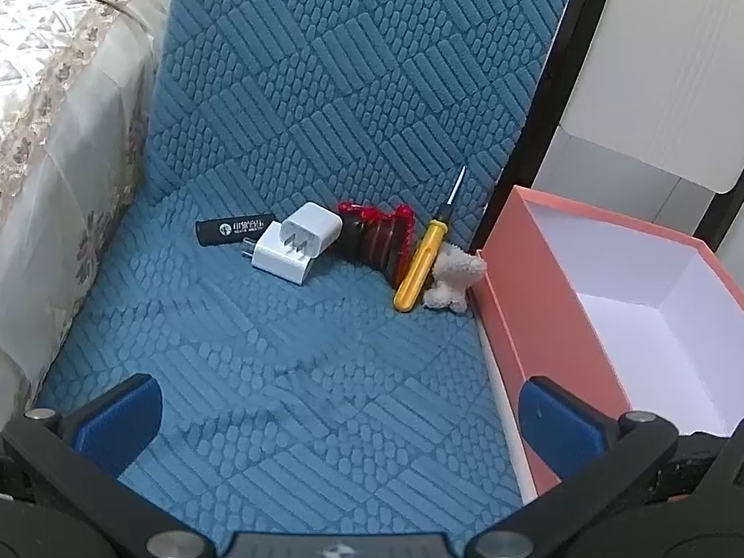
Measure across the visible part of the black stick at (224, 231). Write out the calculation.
True size ≈ 7.3 cm
Opposite edges: (195, 235), (267, 227)
Apparent size = √((267 − 195)² + (235 − 227)²) = 72 px
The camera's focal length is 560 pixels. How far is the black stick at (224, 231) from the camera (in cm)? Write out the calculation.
Depth = focal length × true size / apparent size = 560 × 7.3 / 72 = 56.8 cm
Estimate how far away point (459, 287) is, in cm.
52.6
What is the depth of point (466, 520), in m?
0.359
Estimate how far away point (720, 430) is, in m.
0.497
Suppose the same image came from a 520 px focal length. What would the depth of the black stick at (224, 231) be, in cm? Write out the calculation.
Depth = focal length × true size / apparent size = 520 × 7.3 / 72 = 52.7 cm
